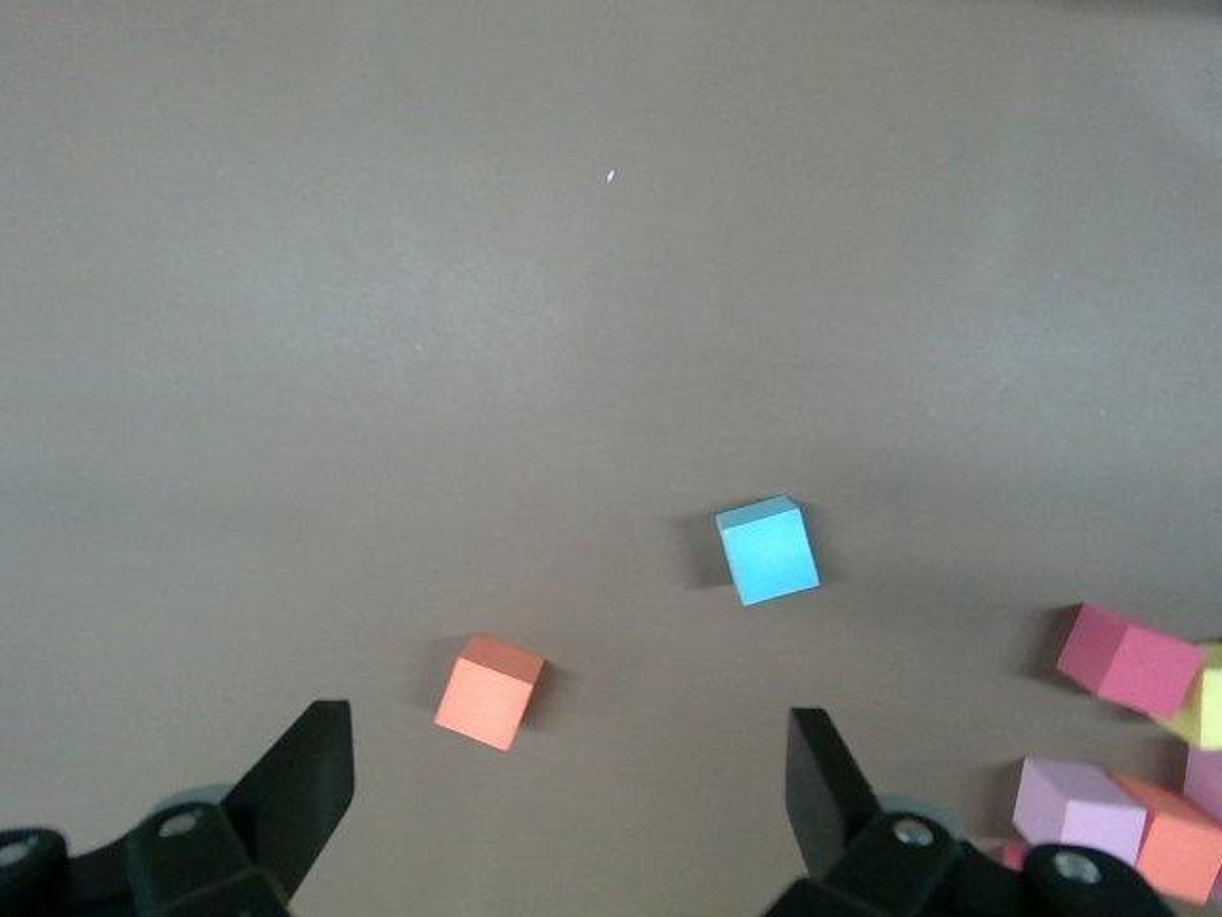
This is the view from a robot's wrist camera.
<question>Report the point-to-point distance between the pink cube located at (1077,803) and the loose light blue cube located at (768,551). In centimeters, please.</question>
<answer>31.0</answer>
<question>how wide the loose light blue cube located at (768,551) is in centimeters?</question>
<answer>6.5</answer>
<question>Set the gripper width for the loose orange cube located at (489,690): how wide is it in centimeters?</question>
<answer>6.4</answer>
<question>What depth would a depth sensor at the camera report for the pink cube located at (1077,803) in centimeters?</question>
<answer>56.2</answer>
